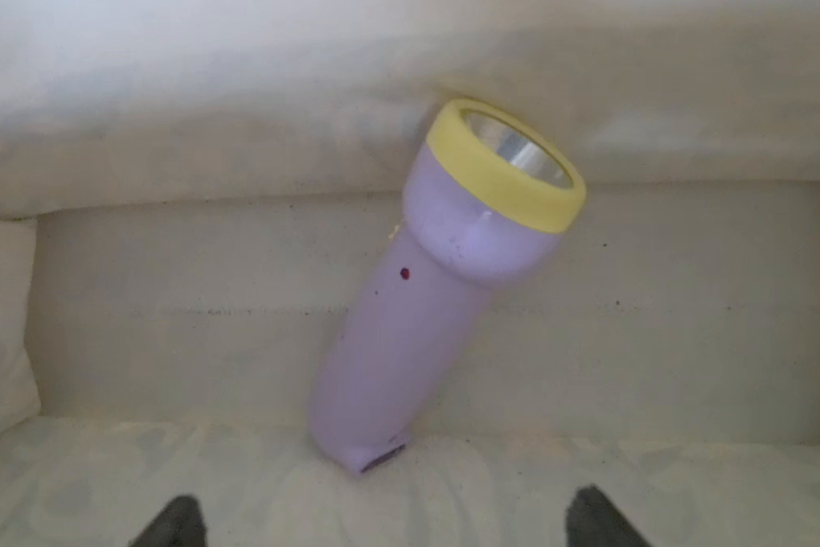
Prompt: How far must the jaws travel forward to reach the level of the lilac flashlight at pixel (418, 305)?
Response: Along the tool axis, the lilac flashlight at pixel (418, 305) sits beyond the tool tip by 68 millimeters.

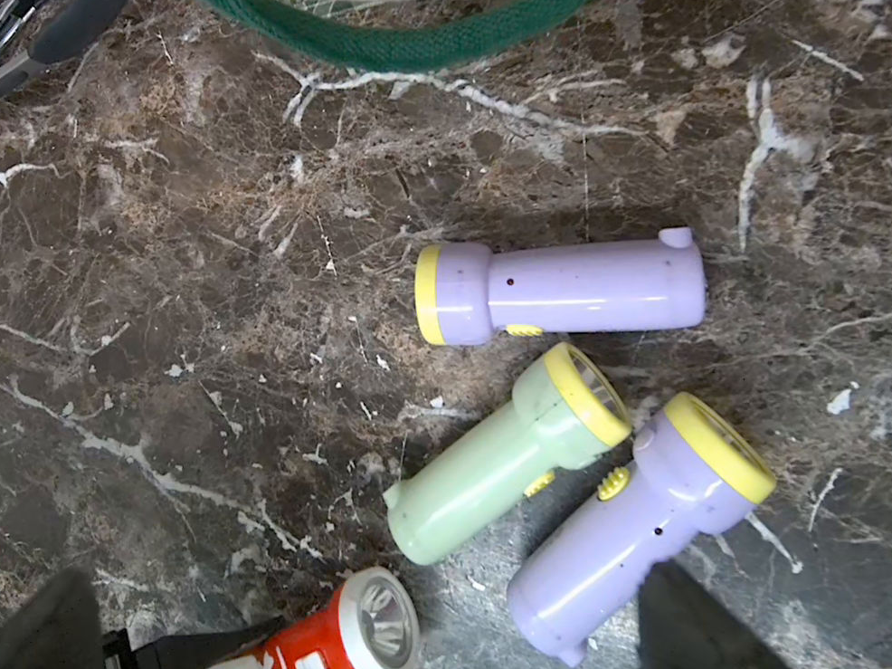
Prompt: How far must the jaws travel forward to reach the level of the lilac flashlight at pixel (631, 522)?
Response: Along the tool axis, the lilac flashlight at pixel (631, 522) sits beyond the tool tip by 115 millimeters.

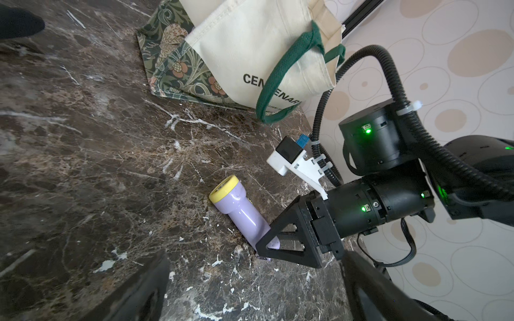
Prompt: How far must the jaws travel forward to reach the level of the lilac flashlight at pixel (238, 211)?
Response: Along the tool axis, the lilac flashlight at pixel (238, 211) sits beyond the tool tip by 123 millimeters.

